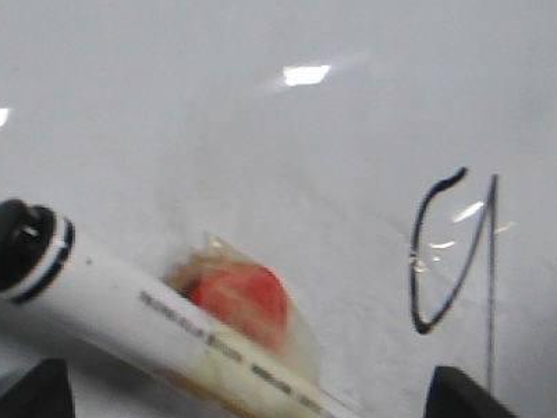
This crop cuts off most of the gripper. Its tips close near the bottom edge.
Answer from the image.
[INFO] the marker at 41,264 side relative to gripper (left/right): Left.
